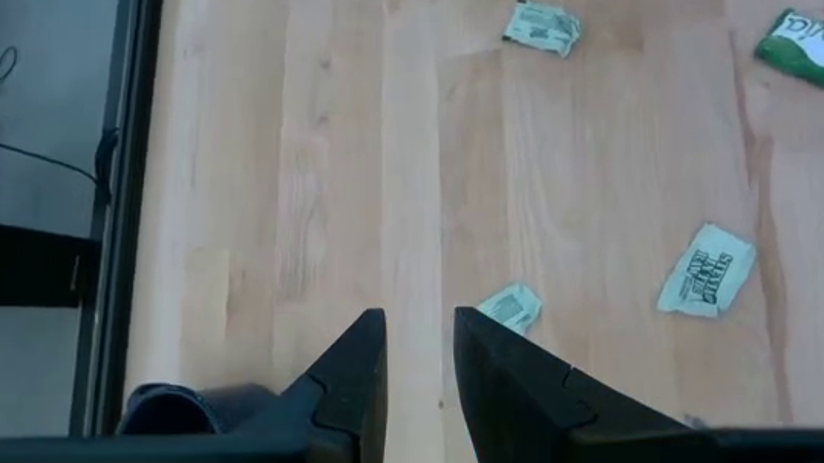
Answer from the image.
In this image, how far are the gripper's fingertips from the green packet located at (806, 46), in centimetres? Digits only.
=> 33
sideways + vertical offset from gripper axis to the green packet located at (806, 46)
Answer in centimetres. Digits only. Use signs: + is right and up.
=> (24, 6)
